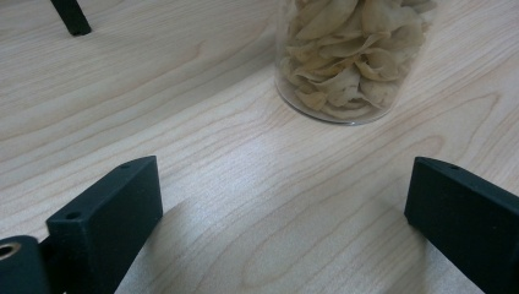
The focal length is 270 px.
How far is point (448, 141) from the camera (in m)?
0.137
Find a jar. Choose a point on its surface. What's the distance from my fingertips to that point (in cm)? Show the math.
Where the fingertips would meet: pixel (282, 164), depth: about 11.4 cm
Jar: pixel (351, 58), depth: about 11.8 cm
Forward = object depth - fingertip depth = 11.8 - 11.4 = 0.4 cm
Right of the fingertips: about 3.1 cm
Down from the fingertips: about -4.7 cm
Straight-line distance = sqrt(forward^2 + right^2 + down^2) = sqrt(0.4^2 + 3.1^2 + (-4.7)^2) = 5.6 cm
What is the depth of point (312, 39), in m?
0.120
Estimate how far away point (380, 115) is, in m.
0.145
